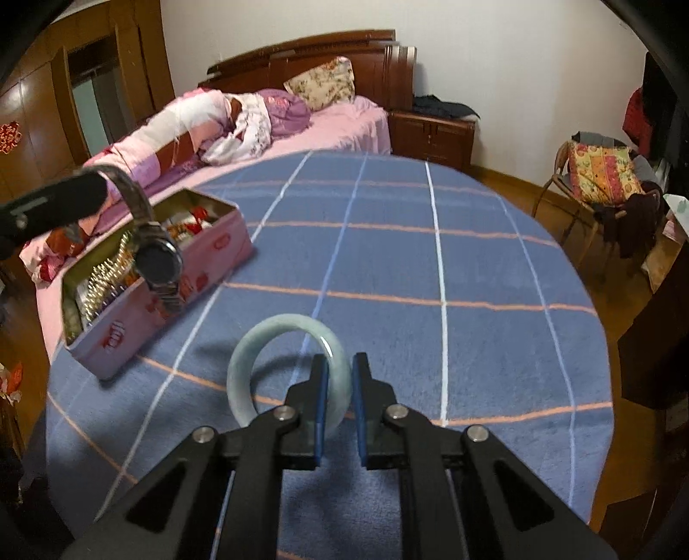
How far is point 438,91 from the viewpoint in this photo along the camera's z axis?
4.383ft

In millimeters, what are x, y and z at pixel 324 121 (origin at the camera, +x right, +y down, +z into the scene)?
(-62, -928, 1197)

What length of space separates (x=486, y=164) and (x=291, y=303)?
80.61 inches

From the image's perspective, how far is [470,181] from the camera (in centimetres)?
30.2

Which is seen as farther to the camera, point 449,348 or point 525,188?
point 525,188

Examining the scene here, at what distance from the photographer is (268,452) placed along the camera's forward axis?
61mm

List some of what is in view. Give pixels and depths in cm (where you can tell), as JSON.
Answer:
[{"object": "pale green bangle", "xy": [289, 372]}, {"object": "tin", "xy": [208, 260], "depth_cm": 20.5}, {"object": "blue cloth", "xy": [430, 267], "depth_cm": 21.0}]

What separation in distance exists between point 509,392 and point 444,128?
1.58m

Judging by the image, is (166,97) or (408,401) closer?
(408,401)

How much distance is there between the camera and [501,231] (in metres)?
0.23

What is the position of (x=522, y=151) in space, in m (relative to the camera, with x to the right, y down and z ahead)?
(1.352, -1.036, 1.353)

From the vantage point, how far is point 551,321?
15.5cm

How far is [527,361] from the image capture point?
0.14 metres

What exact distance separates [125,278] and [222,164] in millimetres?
832

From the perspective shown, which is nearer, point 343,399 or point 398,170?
point 343,399

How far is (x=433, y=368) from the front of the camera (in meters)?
0.15

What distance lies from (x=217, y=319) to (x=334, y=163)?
0.916ft

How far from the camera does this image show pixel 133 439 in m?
0.12
